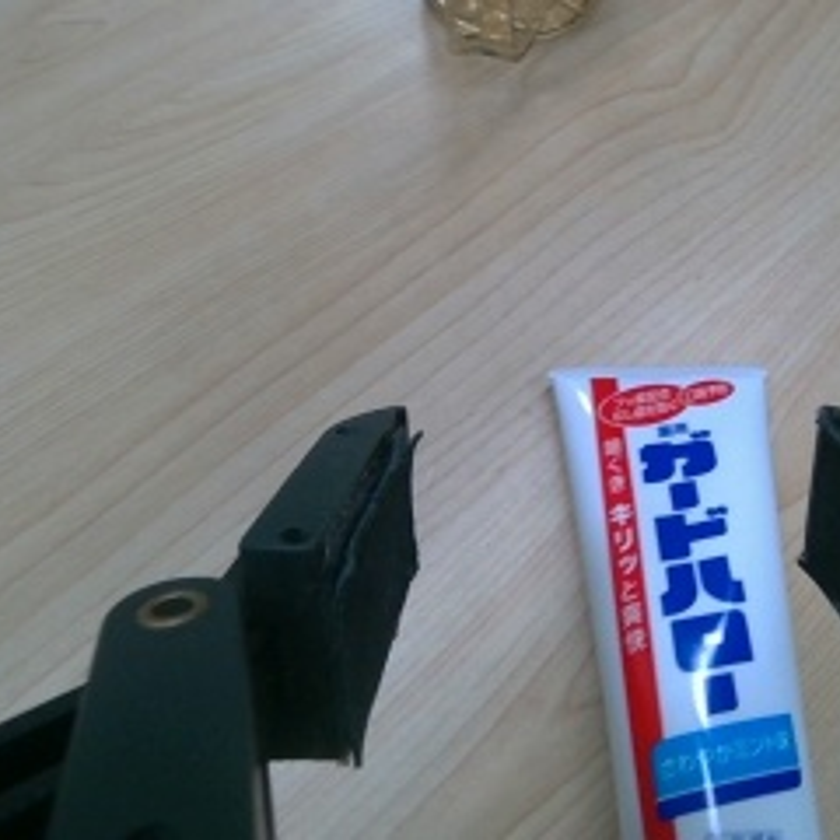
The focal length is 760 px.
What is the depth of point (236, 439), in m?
0.211
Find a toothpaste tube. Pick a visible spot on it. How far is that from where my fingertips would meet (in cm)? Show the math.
Where the fingertips would meet: pixel (597, 470), depth ≈ 11.4 cm
Toothpaste tube: pixel (663, 425), depth ≈ 19.9 cm
Forward = object depth − fingertip depth = 19.9 − 11.4 = 8.5 cm
Right of the fingertips ≈ 2.5 cm
Down from the fingertips ≈ -0.6 cm
Distance = √(forward² + right² + down²) = √(8.5² + 2.5² + (-0.6)²) = 8.9 cm
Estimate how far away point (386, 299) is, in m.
0.230
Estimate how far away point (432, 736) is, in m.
0.183
